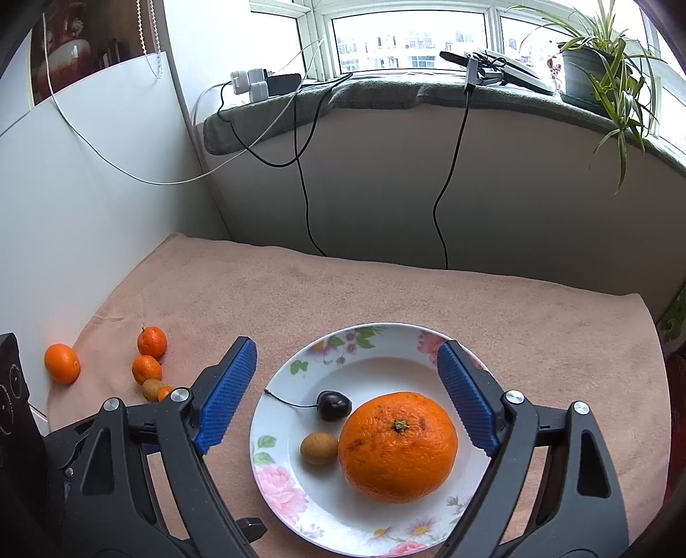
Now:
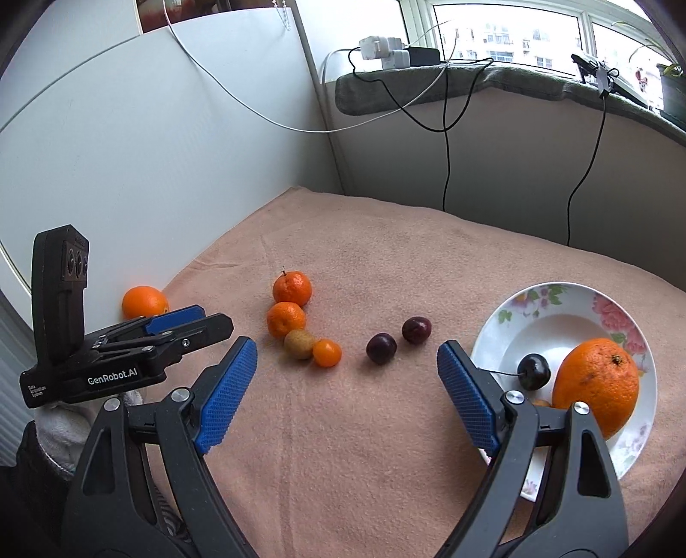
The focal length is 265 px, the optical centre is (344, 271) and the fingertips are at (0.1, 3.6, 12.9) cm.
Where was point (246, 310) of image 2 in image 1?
[125, 361]
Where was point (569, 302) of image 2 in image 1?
[384, 344]
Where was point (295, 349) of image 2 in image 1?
[147, 395]
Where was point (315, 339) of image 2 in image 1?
[161, 387]
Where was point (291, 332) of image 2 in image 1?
[146, 381]
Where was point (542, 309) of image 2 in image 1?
[349, 354]
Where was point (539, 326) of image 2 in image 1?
[347, 372]
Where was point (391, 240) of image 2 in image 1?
[231, 287]
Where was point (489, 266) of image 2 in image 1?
[314, 306]
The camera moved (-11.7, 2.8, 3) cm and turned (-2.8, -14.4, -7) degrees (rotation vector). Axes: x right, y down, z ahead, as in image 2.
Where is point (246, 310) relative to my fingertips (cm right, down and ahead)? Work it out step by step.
In image 1: (125, 361)
Lens distortion: too large to triangulate
Depth: about 28.2 cm
Right of the camera: about -11.1 cm
Down from the camera: about 4.5 cm
From the fingertips = (right, down, depth) - fingertips = (-11.1, 4.5, 28.2) - (0.1, 3.6, 12.9) = (-11.2, 0.9, 15.3) cm
Would the fingertips close on that exact spot? no
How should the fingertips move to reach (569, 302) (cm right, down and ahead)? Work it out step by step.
In image 1: (384, 344)
Lens distortion: too large to triangulate
Depth: about 16.5 cm
Right of the camera: about 19.3 cm
Down from the camera: about 2.7 cm
From the fingertips = (right, down, depth) - fingertips = (19.3, 2.7, 16.5) - (0.1, 3.6, 12.9) = (19.2, -0.9, 3.6) cm
Would the fingertips close on that exact spot? no
